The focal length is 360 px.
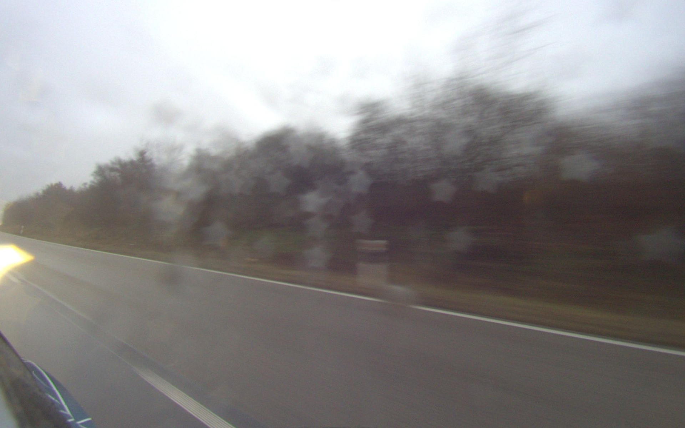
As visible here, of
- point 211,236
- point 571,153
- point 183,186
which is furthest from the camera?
point 183,186

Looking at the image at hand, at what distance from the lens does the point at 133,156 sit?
28.0m

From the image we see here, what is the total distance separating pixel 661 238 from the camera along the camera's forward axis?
7.19 metres

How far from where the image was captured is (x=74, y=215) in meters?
40.4

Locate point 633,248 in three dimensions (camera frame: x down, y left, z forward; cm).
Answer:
(71, -602, 725)

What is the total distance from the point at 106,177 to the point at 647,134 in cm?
3753

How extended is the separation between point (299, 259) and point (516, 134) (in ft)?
27.1

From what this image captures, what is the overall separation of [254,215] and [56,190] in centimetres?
6018

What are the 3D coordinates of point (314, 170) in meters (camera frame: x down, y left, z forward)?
(-1.72, 0.96, 14.85)

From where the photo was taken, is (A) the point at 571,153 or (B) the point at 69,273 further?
(B) the point at 69,273

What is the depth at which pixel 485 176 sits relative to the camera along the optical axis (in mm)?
10247

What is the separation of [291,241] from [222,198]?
313 inches

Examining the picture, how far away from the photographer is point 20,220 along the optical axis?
74.1m

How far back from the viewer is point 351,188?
14201mm

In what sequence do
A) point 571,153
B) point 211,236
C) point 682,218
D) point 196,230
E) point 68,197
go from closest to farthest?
point 682,218 → point 571,153 → point 211,236 → point 196,230 → point 68,197

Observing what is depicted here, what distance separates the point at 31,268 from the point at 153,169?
15622 mm

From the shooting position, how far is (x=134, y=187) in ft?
96.6

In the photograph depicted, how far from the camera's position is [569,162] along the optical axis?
8.87m

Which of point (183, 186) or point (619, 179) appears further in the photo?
point (183, 186)

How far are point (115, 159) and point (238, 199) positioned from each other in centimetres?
2092

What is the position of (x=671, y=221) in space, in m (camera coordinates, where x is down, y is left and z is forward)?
(0.17, -6.94, 7.39)

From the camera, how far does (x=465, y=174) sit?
10.8m

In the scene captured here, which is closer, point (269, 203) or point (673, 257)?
point (673, 257)
